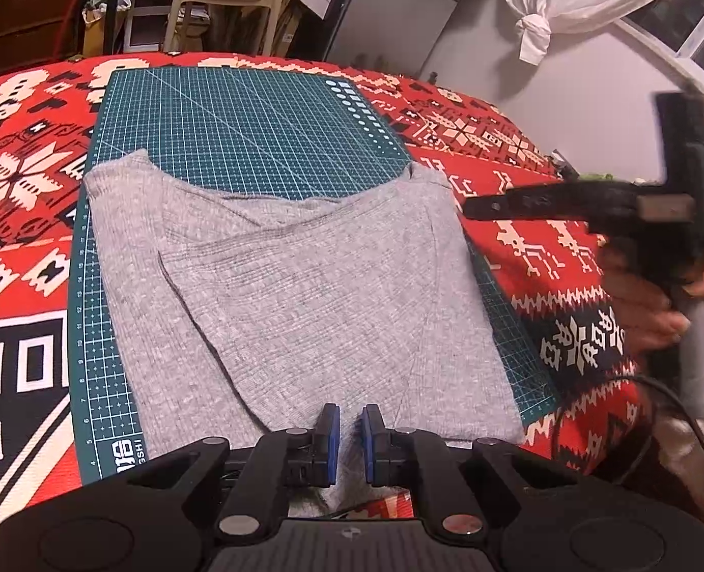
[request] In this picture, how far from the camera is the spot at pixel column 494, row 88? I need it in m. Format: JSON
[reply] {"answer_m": 1.419}
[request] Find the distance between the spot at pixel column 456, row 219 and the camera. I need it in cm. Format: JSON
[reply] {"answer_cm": 29.2}
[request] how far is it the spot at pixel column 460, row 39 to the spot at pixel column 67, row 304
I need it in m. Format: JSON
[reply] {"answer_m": 1.919}
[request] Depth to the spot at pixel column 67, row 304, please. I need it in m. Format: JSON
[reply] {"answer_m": 0.162}
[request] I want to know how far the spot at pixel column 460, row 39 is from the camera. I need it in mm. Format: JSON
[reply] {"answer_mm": 1496}
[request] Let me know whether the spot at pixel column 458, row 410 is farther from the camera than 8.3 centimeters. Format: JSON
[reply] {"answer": true}
